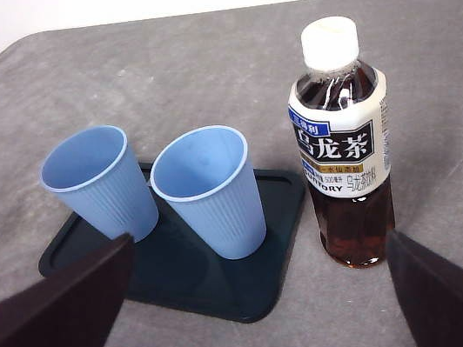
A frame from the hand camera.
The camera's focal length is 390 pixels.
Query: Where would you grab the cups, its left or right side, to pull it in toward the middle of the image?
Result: right
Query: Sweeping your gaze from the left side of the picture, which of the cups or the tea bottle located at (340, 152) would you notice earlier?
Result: the cups
